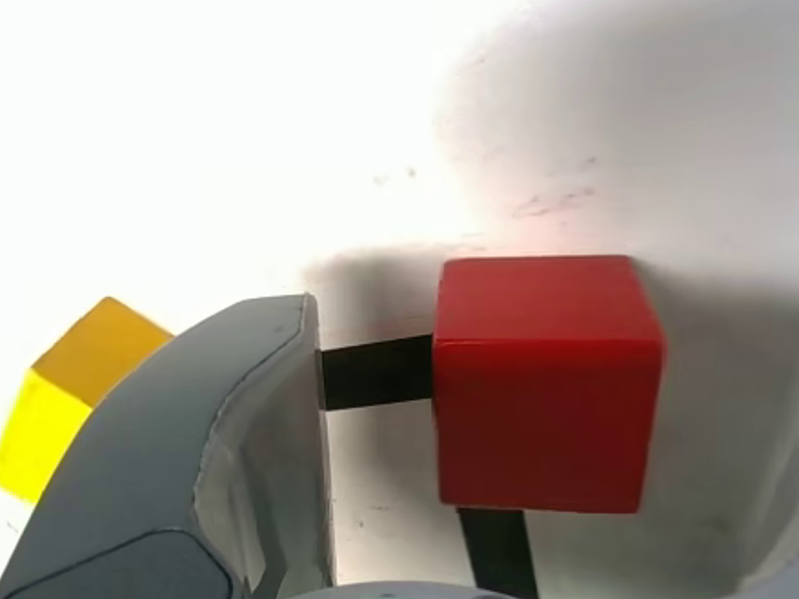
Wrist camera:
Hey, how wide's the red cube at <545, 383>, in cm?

The red cube at <545, 383> has a width of 3.8 centimeters.

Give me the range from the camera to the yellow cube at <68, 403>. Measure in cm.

Seen from the camera, the yellow cube at <68, 403> lies at a depth of 15.9 centimeters.

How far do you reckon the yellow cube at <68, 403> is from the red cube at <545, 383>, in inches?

The straight-line distance between the yellow cube at <68, 403> and the red cube at <545, 383> is 4.0 inches.

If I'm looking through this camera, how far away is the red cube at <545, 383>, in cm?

From where the picture was taken, the red cube at <545, 383> is about 12.6 centimeters away.

